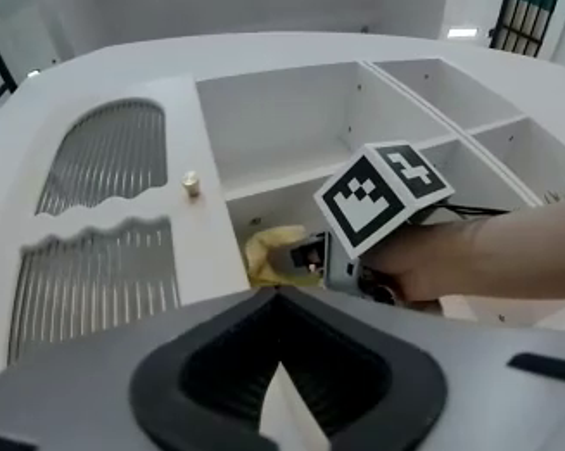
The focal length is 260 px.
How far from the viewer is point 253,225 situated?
350 millimetres

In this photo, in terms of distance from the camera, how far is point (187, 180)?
0.858 feet

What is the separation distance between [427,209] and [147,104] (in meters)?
0.444

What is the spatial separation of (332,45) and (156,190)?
1.405 meters

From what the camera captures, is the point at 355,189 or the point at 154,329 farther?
the point at 355,189

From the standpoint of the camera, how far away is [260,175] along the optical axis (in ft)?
2.064

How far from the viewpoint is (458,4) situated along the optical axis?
9.140 ft

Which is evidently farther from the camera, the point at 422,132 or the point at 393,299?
the point at 422,132

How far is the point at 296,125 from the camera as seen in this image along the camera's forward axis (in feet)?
2.013

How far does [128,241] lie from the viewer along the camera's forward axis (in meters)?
0.251

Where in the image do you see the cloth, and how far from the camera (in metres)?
(258, 254), 0.333 metres

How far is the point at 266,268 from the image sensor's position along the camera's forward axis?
13.01 inches

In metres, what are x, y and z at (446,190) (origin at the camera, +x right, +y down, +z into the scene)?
(0.135, -0.022, 0.197)

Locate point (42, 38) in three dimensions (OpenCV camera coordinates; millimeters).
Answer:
(-3108, -2128, 1978)

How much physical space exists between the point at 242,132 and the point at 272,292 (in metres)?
0.535

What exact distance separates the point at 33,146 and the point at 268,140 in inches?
19.62

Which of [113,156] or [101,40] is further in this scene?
[101,40]

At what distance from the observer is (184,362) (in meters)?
0.066
